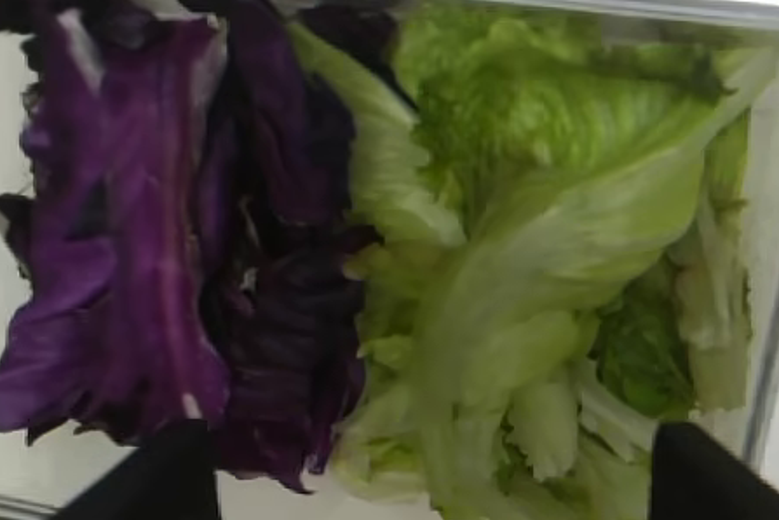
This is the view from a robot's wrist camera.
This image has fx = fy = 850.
Sliding the camera sideways to get the lettuce at <544, 271> out of the shot quickest, which way should it move, right or left? -> Left
Suppose the lettuce at <544, 271> stays put and the purple cabbage at <154, 234> gets nudged toward it. Seen from the camera, does the purple cabbage at <154, 234> slide left or right? -> Right
